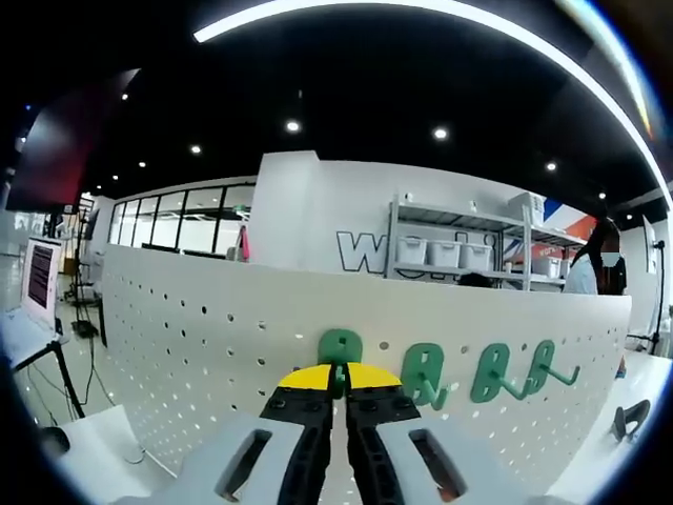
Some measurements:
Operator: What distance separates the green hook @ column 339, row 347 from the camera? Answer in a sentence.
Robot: The distance from the camera to the green hook @ column 339, row 347 is 122 millimetres.
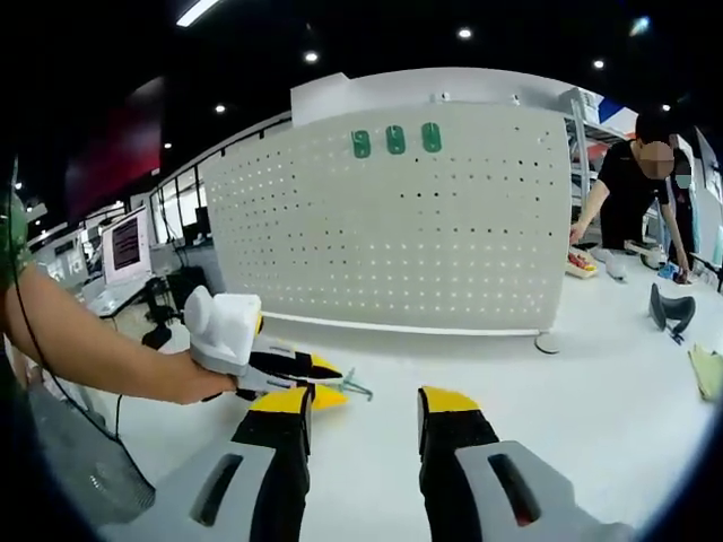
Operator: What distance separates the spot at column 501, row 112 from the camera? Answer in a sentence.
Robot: The distance from the camera to the spot at column 501, row 112 is 235 millimetres.
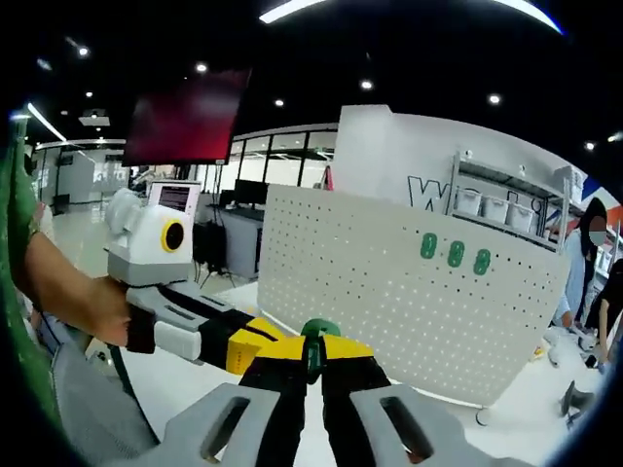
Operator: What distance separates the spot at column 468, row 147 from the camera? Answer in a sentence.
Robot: The distance from the camera to the spot at column 468, row 147 is 1906 millimetres.
